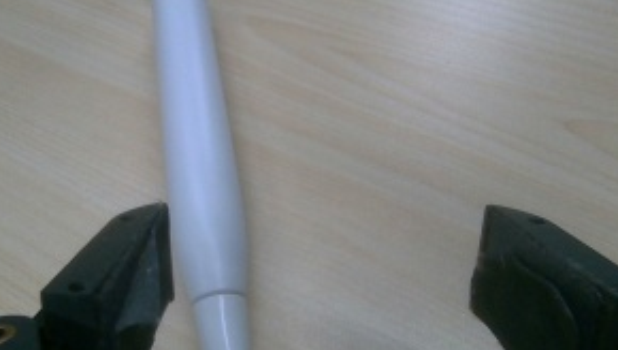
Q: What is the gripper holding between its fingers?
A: Nothing
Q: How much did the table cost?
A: Can't tell from the photo
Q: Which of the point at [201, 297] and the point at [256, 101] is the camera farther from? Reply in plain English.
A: It would be the point at [256, 101].
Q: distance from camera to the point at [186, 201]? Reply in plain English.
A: That's 0.152 m.
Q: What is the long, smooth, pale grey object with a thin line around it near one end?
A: A stick-like object, perhaps a pen
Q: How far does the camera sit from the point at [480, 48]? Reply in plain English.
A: Maybe 0.214 m.
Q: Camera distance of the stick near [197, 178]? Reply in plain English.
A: Close to 0.155 m.
